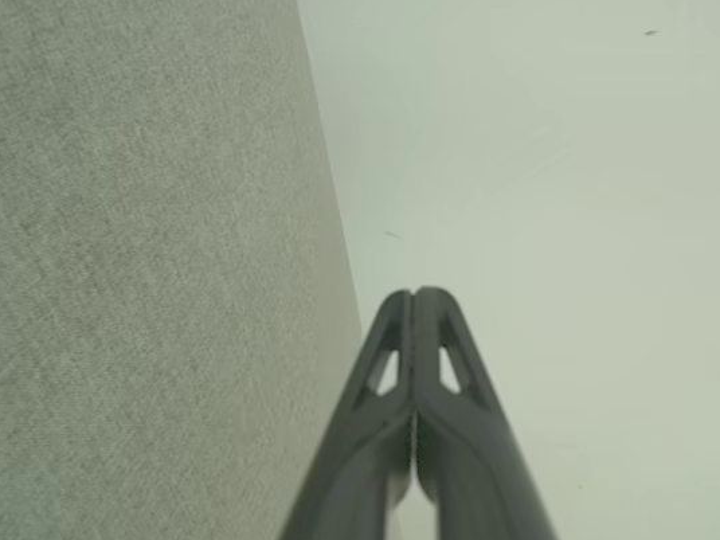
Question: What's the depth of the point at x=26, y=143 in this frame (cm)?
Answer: 19.6 cm.

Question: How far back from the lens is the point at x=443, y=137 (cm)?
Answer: 52.6 cm.

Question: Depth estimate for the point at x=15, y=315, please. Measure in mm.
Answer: 187 mm.

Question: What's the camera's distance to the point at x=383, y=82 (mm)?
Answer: 518 mm.

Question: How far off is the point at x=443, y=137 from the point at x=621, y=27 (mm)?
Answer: 154 mm.

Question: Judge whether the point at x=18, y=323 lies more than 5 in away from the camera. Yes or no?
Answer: Yes.

